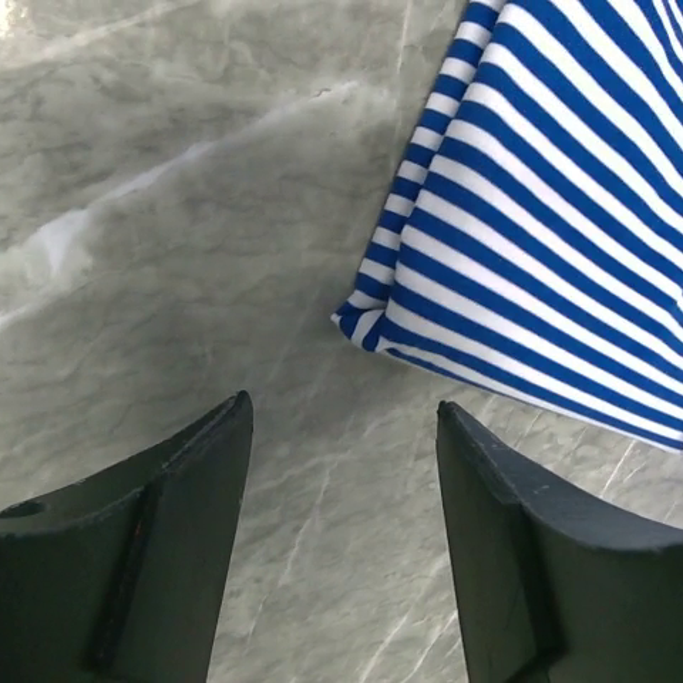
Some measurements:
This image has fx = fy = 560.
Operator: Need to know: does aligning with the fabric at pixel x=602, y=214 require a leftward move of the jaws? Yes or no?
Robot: no
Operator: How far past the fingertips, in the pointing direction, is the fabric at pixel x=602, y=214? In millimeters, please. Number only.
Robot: 57
